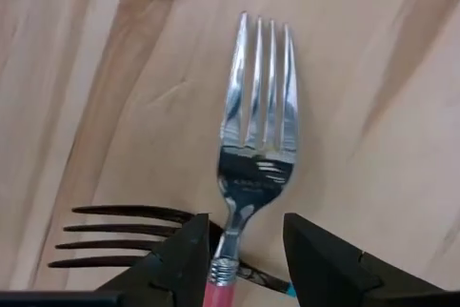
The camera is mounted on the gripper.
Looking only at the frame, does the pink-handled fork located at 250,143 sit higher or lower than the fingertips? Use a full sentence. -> The pink-handled fork located at 250,143 is higher in the frame.
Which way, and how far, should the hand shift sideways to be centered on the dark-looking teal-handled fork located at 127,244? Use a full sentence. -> To be in line with the dark-looking teal-handled fork located at 127,244, the fingertips should slide 46 mm left.
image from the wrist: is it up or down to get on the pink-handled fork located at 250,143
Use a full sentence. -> In image space, the end effector points at the pink-handled fork located at 250,143 after moving up.
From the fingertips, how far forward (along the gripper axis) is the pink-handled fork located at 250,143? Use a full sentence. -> Along the tool axis, the pink-handled fork located at 250,143 sits beyond the tool tip by 7 mm.
